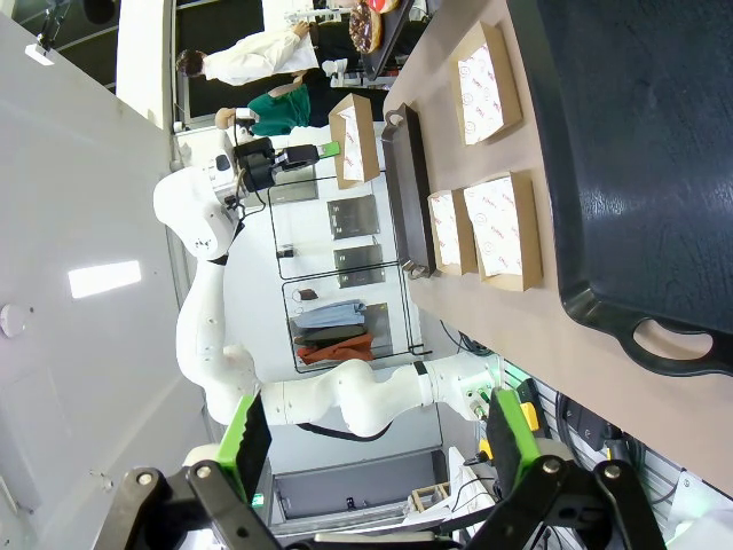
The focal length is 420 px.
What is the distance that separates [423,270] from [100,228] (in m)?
2.686

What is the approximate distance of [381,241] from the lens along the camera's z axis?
4.390 metres

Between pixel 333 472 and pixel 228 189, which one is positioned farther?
pixel 333 472

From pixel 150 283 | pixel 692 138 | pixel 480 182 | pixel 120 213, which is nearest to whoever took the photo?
pixel 692 138

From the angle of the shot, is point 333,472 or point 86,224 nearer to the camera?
point 86,224

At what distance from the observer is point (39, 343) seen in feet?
5.553

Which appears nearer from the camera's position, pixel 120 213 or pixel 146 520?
pixel 146 520

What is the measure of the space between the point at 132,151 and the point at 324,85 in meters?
1.919

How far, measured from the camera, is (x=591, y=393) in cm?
39.0

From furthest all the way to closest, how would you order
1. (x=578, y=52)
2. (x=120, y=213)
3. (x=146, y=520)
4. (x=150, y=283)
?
1. (x=150, y=283)
2. (x=120, y=213)
3. (x=578, y=52)
4. (x=146, y=520)

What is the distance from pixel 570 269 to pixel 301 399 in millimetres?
733

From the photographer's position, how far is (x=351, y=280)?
14.427ft

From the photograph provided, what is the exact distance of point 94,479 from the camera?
1.883 meters

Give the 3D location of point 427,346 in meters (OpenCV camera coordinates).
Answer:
(0.599, 0.667, 4.411)

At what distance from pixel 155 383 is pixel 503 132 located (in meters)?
3.477

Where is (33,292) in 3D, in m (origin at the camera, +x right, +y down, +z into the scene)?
(-1.819, 0.044, 1.711)

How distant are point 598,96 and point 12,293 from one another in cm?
234.2

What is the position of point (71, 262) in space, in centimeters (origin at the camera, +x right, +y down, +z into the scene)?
(-189.8, -13.6, 214.7)

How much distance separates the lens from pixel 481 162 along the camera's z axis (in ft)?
1.878

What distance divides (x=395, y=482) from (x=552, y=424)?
4.116m

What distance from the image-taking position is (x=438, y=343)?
4.096 metres

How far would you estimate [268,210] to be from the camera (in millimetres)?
4298

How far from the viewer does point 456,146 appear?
653 mm
